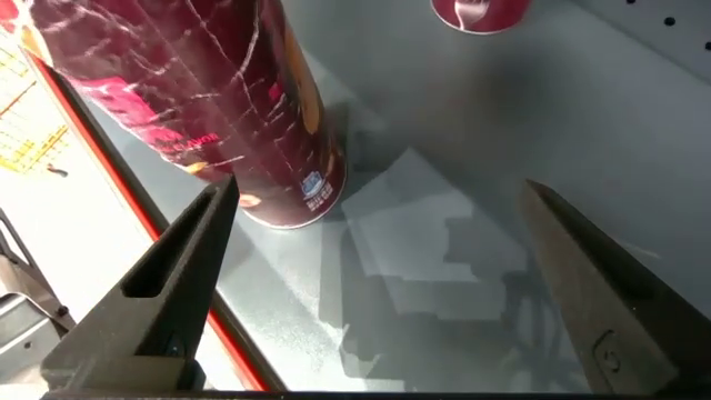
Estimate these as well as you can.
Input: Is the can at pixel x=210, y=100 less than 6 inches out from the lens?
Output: yes
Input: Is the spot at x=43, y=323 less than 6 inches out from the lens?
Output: no
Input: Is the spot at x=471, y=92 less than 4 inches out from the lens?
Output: no
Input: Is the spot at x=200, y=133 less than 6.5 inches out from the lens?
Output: yes
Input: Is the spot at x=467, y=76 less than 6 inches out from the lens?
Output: no
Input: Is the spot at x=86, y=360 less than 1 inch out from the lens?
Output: no
